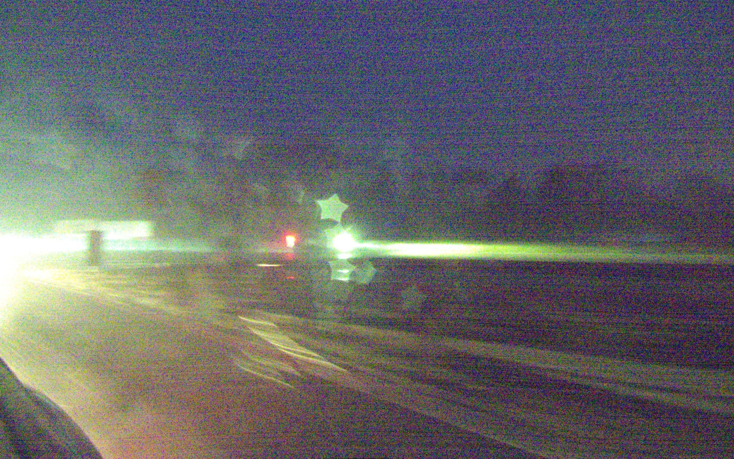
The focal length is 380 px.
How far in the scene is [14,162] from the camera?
127 inches

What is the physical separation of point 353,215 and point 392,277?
52613 millimetres

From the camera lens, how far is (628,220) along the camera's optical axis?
48.2 meters

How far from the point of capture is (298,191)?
67.5 metres

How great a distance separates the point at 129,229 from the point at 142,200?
51.6 m

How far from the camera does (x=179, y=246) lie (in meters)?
36.4

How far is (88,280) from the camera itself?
11566 millimetres

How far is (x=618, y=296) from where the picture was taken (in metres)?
8.32

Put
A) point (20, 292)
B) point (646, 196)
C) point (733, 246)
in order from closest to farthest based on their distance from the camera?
1. point (20, 292)
2. point (733, 246)
3. point (646, 196)

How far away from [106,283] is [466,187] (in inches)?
2874

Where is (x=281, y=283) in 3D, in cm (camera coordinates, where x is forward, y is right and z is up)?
(1095, -230, -154)

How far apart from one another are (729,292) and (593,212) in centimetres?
5166

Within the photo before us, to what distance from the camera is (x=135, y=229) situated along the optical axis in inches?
2175

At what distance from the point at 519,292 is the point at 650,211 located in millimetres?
50229

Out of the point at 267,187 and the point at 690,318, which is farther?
the point at 267,187

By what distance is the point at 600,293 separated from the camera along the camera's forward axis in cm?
901

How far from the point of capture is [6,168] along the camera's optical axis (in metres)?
3.20

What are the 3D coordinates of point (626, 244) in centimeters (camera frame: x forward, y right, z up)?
(2481, 1722, -105)

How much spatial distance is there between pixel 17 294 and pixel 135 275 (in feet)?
12.3

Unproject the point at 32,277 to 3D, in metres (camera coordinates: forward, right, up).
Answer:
(13.31, -11.47, -1.67)

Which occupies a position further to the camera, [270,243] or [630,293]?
[270,243]

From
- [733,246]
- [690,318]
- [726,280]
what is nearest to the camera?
[690,318]

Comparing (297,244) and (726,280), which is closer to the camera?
(726,280)
